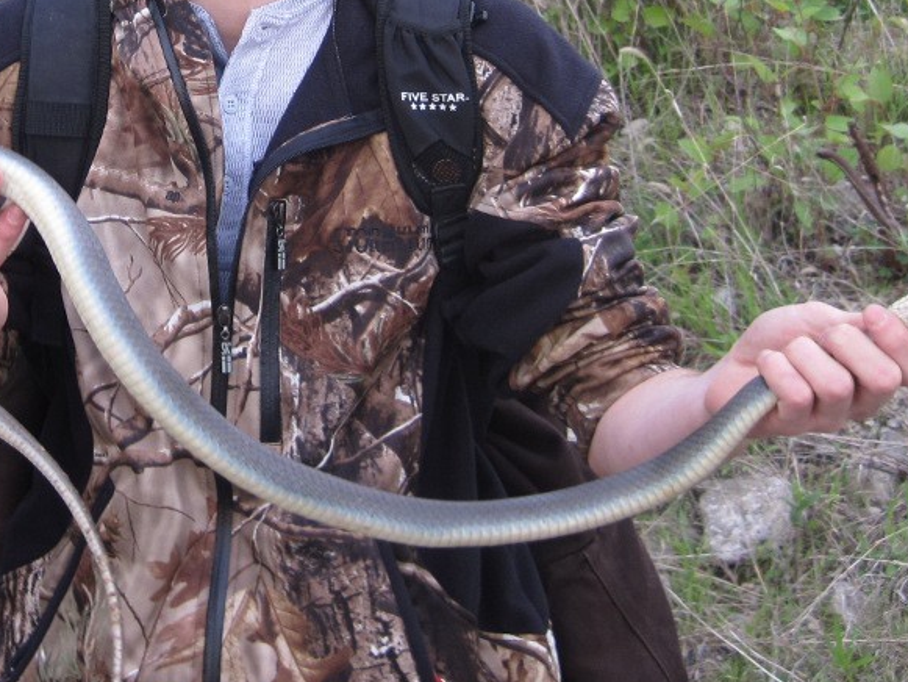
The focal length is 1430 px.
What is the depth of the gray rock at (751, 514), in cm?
363.5
